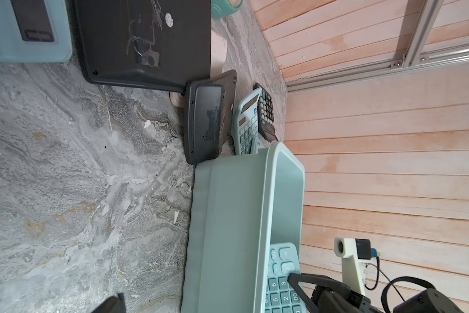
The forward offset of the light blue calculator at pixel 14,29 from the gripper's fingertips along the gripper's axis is 10.4 centimetres.
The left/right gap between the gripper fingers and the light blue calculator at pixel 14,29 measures 13.8 centimetres left.
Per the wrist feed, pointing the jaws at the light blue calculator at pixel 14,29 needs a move up.
